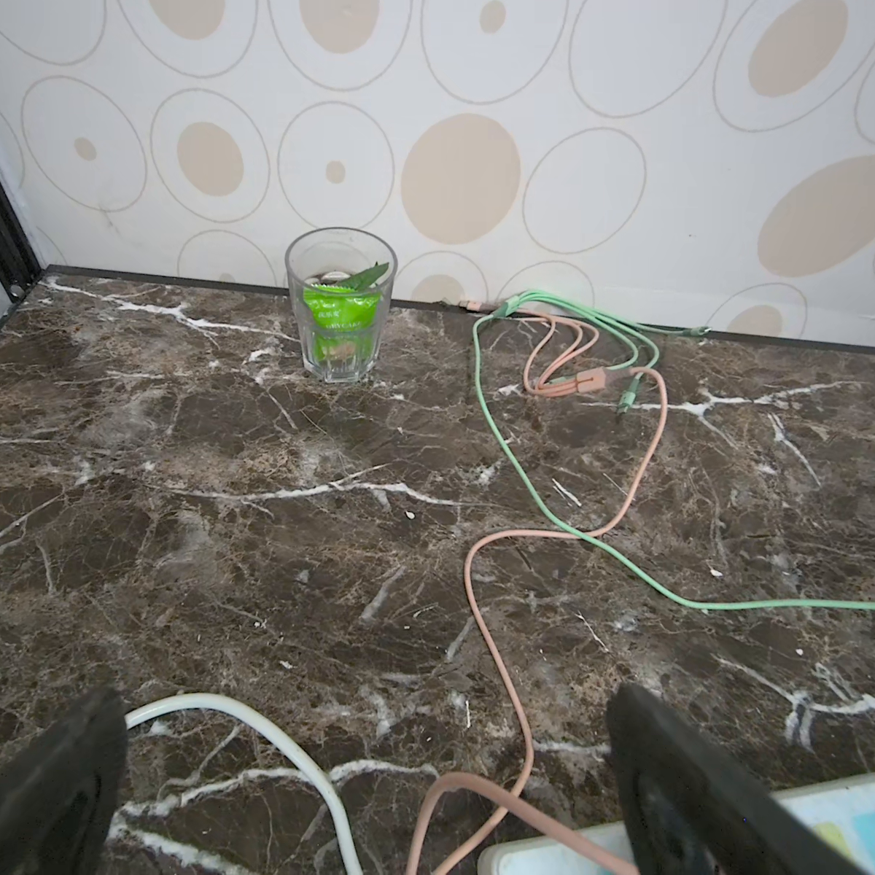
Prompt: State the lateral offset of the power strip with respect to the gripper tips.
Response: Should be 235 millimeters right.

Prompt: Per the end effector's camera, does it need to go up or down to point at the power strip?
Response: I'd say down.

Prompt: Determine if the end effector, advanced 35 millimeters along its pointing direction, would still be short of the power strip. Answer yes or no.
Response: yes

